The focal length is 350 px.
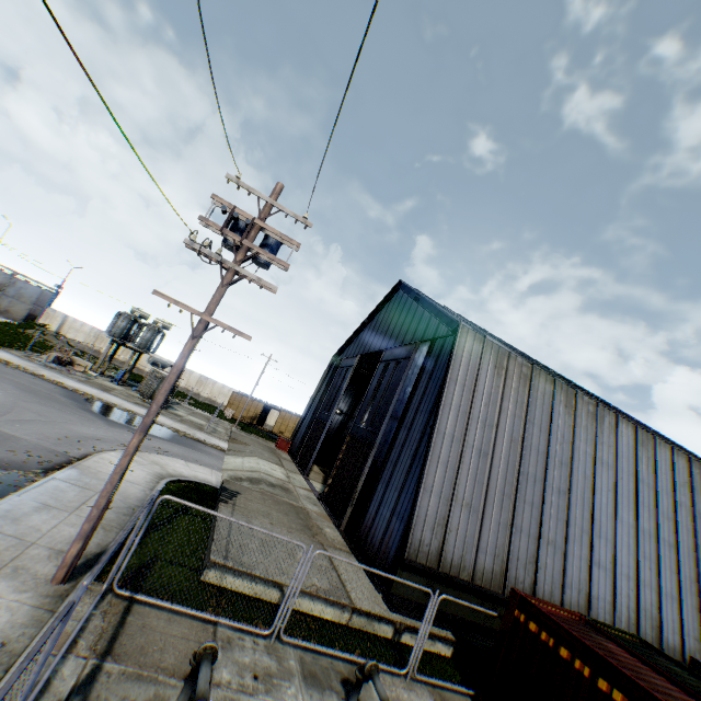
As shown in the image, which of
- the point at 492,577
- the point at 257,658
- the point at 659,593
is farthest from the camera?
the point at 659,593

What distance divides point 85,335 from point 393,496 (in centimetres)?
5343

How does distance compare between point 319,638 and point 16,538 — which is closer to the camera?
point 16,538

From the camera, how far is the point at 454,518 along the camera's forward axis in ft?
42.3

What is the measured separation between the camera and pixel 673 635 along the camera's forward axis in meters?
15.3

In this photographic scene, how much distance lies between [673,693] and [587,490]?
952cm

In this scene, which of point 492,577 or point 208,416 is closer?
point 492,577

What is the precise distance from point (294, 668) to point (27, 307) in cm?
6068

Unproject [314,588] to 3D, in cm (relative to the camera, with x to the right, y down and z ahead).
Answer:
(-105, 700, 1030)

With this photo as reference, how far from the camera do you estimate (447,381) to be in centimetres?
1441

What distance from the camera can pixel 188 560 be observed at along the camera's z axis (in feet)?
32.1

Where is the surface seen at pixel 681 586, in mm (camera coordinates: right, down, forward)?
(15494, 11038, 16391)

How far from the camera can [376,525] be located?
1488 cm

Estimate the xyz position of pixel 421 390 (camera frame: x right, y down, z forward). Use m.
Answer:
(3.40, 1.92, 16.86)

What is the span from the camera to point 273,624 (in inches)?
317

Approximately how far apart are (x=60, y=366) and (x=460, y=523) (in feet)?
110

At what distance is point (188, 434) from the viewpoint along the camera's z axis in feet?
86.3

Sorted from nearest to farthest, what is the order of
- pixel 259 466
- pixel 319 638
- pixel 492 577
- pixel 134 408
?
1. pixel 319 638
2. pixel 492 577
3. pixel 259 466
4. pixel 134 408

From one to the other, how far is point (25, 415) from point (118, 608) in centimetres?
1327

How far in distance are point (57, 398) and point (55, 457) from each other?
1013 centimetres

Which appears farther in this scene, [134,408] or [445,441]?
[134,408]

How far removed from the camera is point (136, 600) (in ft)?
24.4

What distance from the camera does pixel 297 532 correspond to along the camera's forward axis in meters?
14.2
